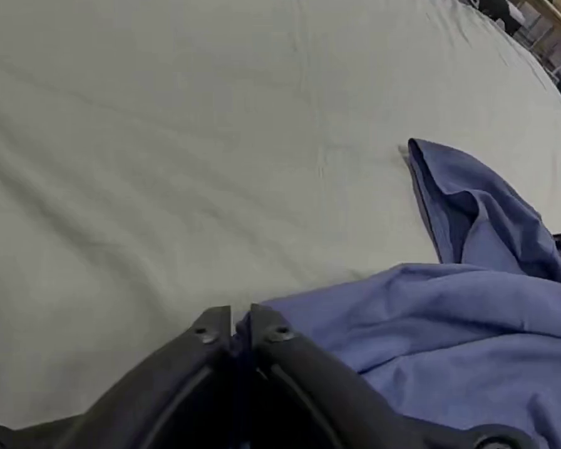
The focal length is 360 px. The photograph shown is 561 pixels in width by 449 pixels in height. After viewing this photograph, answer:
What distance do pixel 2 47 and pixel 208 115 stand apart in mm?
166

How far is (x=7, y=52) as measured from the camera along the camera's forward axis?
179 mm

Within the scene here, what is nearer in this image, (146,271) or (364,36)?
(146,271)

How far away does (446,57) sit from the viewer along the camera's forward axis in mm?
486

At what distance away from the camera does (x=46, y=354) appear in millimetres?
137

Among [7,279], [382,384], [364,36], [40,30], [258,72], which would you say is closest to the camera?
[7,279]

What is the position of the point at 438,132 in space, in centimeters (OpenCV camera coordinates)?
(17.5, -9.3, 36.0)

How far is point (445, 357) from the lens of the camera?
184mm

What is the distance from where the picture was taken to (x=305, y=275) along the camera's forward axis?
21.6cm

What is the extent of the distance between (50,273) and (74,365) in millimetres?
46

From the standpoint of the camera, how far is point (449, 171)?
12.03 inches

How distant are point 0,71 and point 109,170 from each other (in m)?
0.11

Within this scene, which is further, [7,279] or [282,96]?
[282,96]

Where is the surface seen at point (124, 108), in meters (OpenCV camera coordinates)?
(-0.101, -0.074, 0.208)

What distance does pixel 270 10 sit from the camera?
33.5cm

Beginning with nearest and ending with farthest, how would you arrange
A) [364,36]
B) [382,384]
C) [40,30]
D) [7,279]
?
[7,279], [382,384], [40,30], [364,36]

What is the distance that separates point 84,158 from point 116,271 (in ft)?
0.23

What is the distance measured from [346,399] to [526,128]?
0.62 m

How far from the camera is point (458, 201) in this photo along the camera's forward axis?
0.29 m

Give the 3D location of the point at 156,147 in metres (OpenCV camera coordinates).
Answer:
(-0.076, -0.046, 0.207)

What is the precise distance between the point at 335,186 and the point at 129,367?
179 millimetres

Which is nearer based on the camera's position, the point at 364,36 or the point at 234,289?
the point at 234,289

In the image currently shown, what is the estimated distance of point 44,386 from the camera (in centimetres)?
13.1
